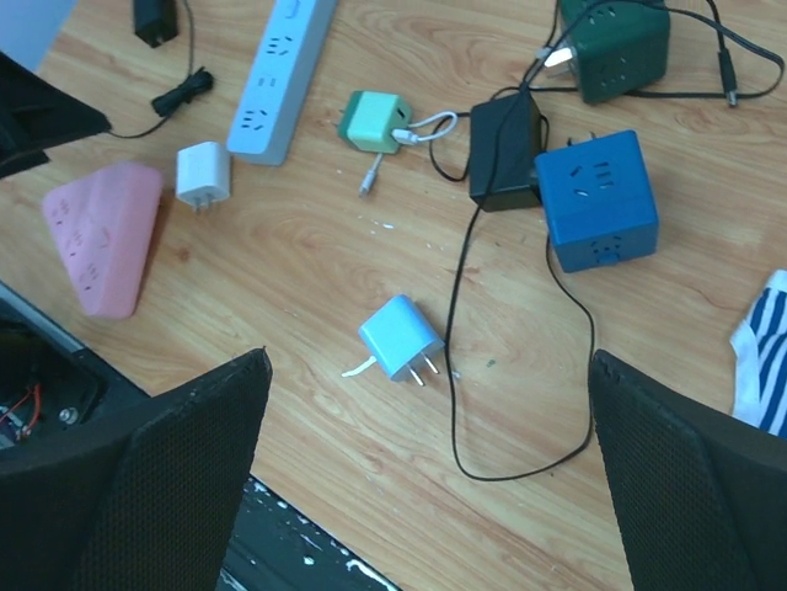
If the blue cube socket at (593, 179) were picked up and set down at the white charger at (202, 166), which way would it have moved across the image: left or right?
left
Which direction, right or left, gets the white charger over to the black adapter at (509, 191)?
right
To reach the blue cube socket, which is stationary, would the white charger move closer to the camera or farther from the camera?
closer
